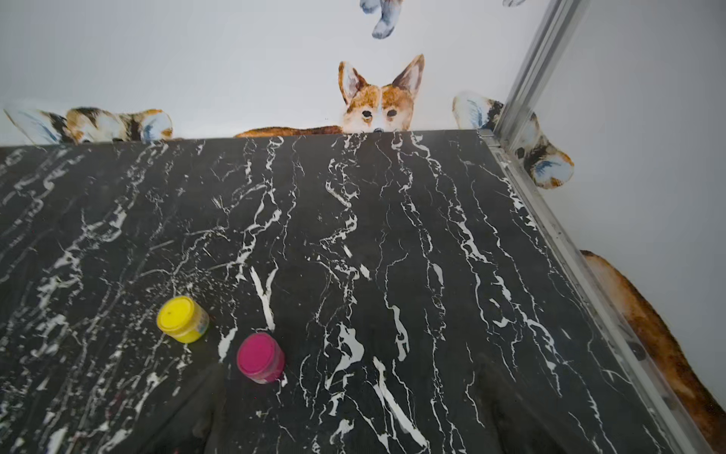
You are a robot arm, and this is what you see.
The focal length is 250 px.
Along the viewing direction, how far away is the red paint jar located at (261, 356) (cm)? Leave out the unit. 21.4
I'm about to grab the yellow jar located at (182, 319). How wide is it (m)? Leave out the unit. 0.045
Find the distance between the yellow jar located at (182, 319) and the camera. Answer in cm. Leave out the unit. 23.6
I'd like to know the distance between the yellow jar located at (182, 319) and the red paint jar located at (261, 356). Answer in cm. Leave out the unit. 8.7
